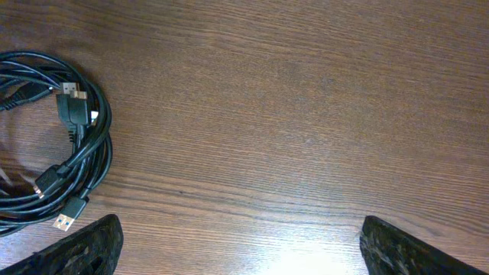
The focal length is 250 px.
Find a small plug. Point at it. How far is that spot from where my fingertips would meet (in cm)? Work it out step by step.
Where the fingertips would meet: at (241, 227), depth ≈ 9.5 cm
Small plug: at (75, 205), depth ≈ 22.1 cm
Forward = object depth - fingertip depth = 22.1 - 9.5 = 12.6 cm
Right of the fingertips ≈ -15.0 cm
Down from the fingertips ≈ 2.7 cm
Straight-line distance = √(forward² + right² + down²) = √(12.6² + (-15.0)² + 2.7²) = 19.8 cm
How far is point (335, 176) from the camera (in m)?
0.268
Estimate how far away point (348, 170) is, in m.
0.270
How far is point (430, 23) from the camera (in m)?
0.282
